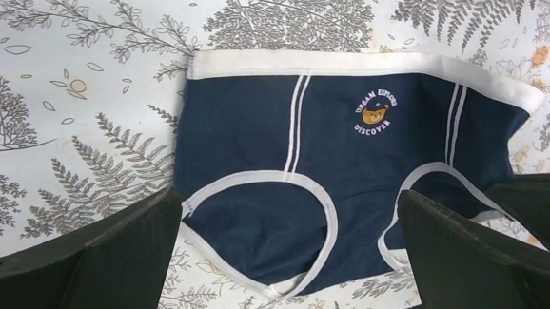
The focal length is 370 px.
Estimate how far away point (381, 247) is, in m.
0.35
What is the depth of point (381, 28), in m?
0.28
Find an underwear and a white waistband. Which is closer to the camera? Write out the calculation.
Underwear: pixel (303, 145), depth ≈ 27.4 cm
White waistband: pixel (209, 64), depth ≈ 22.1 cm
Compare the depths: 22.1 < 27.4
Answer: white waistband
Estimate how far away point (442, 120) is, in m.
0.30
